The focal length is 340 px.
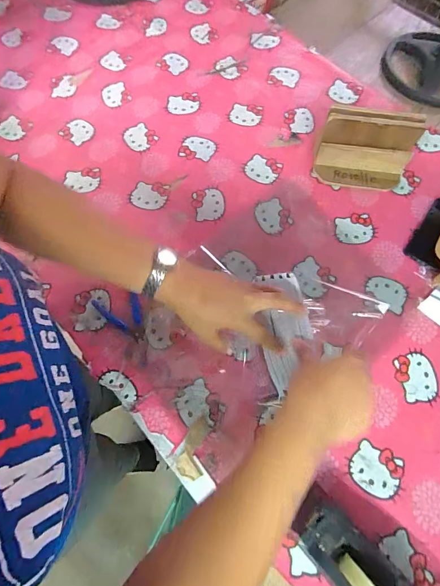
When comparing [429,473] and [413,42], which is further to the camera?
[413,42]

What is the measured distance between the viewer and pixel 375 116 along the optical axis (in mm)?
629

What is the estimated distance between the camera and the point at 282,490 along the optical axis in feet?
1.003

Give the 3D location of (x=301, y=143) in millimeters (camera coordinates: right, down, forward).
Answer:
(190, -355, 759)

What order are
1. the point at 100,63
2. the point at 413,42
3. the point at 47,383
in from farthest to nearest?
1. the point at 413,42
2. the point at 100,63
3. the point at 47,383

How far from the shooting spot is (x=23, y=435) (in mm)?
237

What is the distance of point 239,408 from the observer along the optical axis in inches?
23.40

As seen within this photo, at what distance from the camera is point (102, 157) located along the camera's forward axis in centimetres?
76.1

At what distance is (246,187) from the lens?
726 mm

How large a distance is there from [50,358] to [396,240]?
26.01 inches

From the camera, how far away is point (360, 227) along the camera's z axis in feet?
2.279

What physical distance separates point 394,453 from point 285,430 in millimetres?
355

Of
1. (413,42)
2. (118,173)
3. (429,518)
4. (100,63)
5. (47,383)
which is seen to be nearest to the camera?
(47,383)

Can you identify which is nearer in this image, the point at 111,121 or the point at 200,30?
the point at 111,121

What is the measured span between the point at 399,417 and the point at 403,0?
1.790 metres

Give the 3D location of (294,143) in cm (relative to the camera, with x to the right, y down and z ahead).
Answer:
(17.5, -35.8, 76.3)

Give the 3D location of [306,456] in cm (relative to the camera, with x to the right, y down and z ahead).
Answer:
(7.7, 13.9, 31.2)

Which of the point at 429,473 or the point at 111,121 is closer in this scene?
the point at 429,473

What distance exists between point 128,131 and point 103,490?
0.914 m

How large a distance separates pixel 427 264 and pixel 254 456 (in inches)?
21.10

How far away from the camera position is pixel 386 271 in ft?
2.178

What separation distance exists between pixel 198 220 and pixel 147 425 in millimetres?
402

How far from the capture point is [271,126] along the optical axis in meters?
0.778
